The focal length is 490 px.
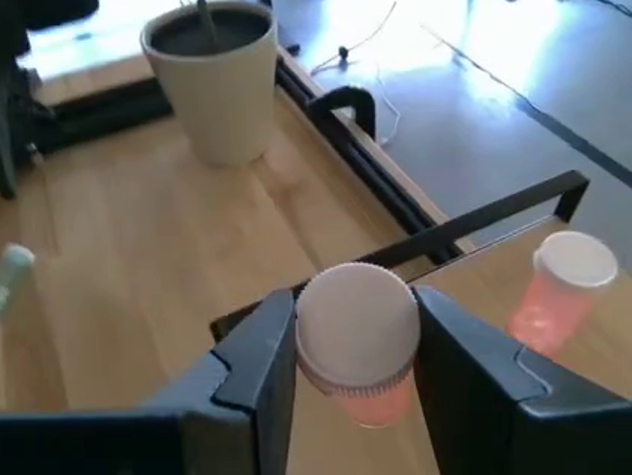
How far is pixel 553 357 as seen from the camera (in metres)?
0.220

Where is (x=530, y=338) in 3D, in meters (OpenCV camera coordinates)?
(0.094, 0.044, 0.213)

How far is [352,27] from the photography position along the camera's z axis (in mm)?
2681

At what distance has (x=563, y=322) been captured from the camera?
197 mm

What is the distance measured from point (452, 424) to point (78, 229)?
1.622 ft

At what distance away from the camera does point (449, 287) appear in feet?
0.830

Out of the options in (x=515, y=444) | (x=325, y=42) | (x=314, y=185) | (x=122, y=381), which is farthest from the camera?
(x=325, y=42)

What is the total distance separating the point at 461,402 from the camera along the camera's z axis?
76 millimetres

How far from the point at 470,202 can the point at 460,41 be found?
122.0 centimetres

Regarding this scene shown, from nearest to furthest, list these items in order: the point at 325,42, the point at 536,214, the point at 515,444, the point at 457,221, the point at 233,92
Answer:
the point at 515,444
the point at 457,221
the point at 536,214
the point at 233,92
the point at 325,42

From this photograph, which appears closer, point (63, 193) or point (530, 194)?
point (530, 194)

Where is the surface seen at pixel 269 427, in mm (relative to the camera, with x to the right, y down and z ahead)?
(-7, 26, 68)

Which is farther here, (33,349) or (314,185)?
(314,185)

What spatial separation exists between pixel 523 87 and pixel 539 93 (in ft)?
0.256

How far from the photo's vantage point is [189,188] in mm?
531

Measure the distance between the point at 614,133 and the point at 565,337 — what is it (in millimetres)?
2114

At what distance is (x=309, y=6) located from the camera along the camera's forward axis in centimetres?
288.8

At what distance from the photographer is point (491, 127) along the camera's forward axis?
2.012 meters

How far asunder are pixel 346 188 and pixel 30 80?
482 millimetres

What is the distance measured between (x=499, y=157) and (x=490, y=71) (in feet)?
2.156

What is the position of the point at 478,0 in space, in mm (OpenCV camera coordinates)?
(964, -1407, 2846)

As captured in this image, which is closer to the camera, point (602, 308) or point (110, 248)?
point (602, 308)

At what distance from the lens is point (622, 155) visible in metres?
1.858
